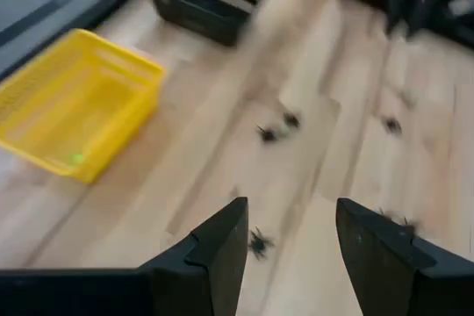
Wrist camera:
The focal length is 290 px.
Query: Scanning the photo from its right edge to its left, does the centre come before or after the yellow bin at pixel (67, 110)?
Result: before
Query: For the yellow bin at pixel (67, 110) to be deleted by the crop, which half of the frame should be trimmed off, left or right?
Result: left
